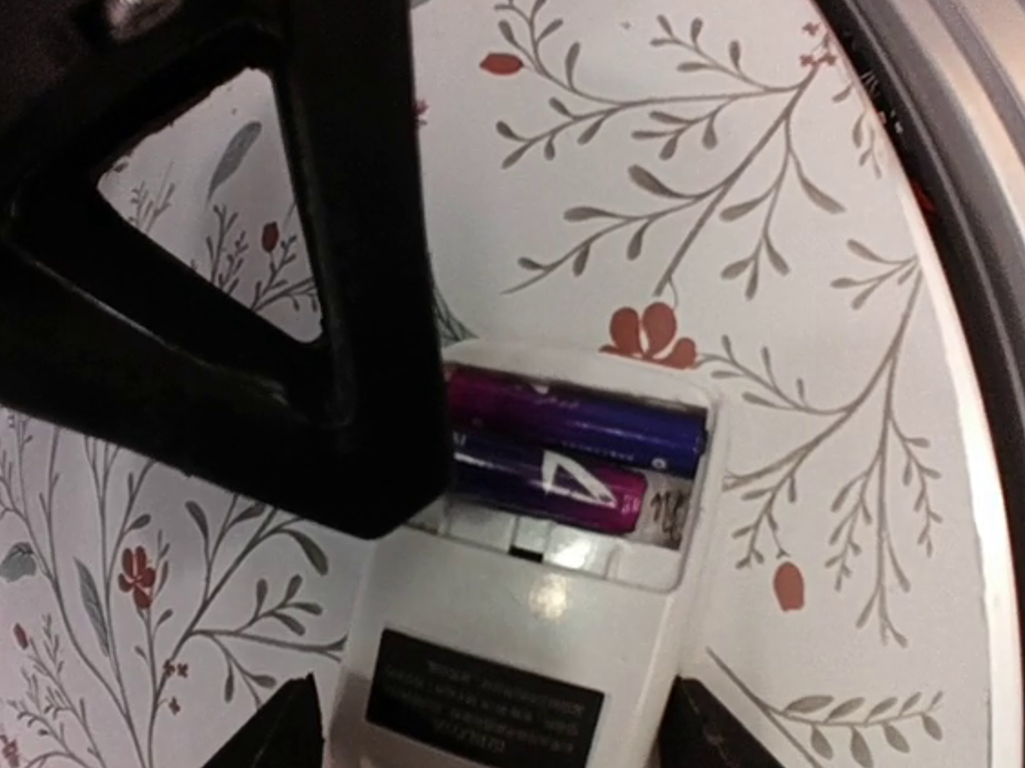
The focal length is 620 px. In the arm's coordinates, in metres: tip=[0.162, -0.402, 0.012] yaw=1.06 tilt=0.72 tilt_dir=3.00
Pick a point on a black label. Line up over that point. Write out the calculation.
Black label: pixel (508, 719)
Where the gripper would land: (492, 711)
Gap right in the picture: about 0.005 m
Gap up in the picture: about 0.002 m
Picture right, in the arm's axes = (cos(yaw), sin(yaw)) = (cos(1.06), sin(1.06)) = (0.489, 0.872)
Picture up, in the arm's axes = (-sin(yaw), cos(yaw)) = (-0.872, 0.489)
Move = gap right * picture right + gap up * picture up = 0.005 * (0.489, 0.872) + 0.002 * (-0.872, 0.489) = (0.001, 0.005) m
Target = tip + move = (0.162, -0.402) + (0.001, 0.005) = (0.163, -0.397) m
Length of the move = sqrt(0.001^2 + 0.005^2) = 0.005 m
Lined up already (within 0.02 m)? 0.005 < 0.02, so yes
